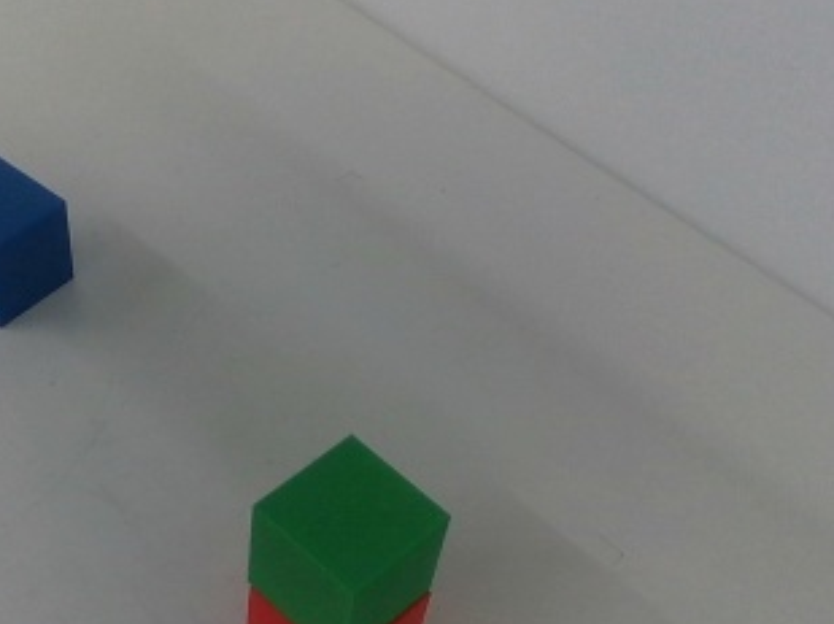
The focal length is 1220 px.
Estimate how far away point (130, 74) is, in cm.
70.7
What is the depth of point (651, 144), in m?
0.694
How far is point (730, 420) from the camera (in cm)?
59.0
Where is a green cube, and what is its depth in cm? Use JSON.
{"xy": [349, 528], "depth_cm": 41.5}
